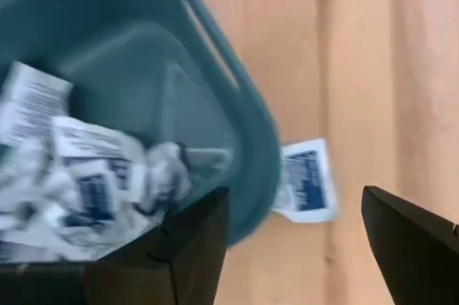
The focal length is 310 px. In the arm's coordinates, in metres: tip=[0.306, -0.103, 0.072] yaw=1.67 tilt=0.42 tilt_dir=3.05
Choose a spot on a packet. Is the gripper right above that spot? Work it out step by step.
Packet: at (306, 200)
Spot straight below the gripper: (274, 183)
Error right in the picture ~ 0.019 m
Error up in the picture ~ -0.010 m
Picture right, in the arm's axes = (cos(yaw), sin(yaw)) = (cos(1.67), sin(1.67)) = (-0.099, 0.995)
Picture up, in the arm's axes = (-sin(yaw), cos(yaw)) = (-0.995, -0.099)
Move = error right * picture right + error up * picture up = 0.019 * (-0.099, 0.995) + (-0.010) * (-0.995, -0.099) = (0.008, 0.020) m
Target = tip + move = (0.306, -0.103) + (0.008, 0.020) = (0.314, -0.083) m
Length of the move = sqrt(0.008**2 + 0.020**2) = 0.022 m
Lined up (within 0.02 m)? 0.022 >= 0.02, so no
